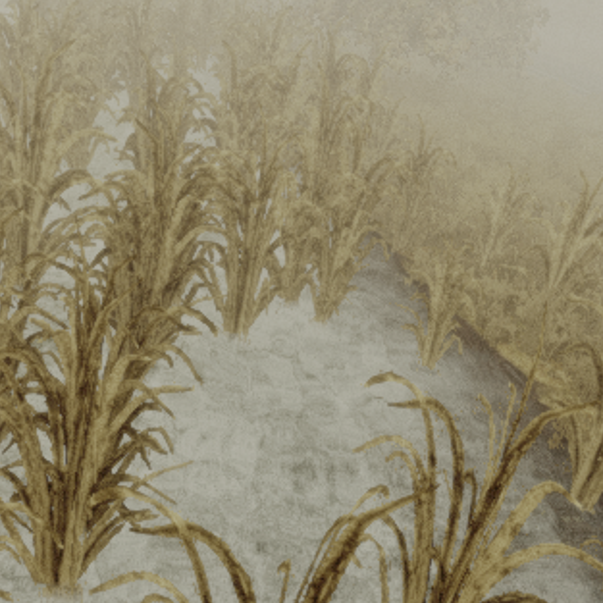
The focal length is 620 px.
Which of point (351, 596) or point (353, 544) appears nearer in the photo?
point (353, 544)

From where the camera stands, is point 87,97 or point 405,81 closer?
point 87,97

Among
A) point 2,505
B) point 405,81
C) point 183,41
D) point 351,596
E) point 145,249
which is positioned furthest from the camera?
point 405,81

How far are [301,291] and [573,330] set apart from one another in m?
2.48

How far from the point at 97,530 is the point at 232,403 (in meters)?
1.63

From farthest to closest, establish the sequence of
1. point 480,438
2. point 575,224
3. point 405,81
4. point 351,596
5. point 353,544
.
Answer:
point 405,81
point 575,224
point 480,438
point 351,596
point 353,544

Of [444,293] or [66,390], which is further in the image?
[444,293]

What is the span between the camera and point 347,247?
516cm

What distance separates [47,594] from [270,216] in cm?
246

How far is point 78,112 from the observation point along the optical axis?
21.9 ft

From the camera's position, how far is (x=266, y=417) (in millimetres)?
4585

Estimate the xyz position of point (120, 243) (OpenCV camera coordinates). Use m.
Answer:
(-1.12, -0.39, 3.87)

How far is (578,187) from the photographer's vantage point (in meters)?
9.65

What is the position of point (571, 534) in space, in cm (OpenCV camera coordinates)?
(171, 142, 414)

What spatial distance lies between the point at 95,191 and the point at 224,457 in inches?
73.9

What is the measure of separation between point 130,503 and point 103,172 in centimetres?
486

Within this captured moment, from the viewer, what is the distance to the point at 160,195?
12.3ft

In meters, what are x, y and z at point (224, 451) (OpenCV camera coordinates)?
(-0.49, 0.93, 4.27)

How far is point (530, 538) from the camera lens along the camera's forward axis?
4.08 meters

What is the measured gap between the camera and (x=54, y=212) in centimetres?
651

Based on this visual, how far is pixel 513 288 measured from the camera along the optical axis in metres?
5.63

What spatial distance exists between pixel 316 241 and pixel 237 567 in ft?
12.6

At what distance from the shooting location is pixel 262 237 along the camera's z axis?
14.9ft
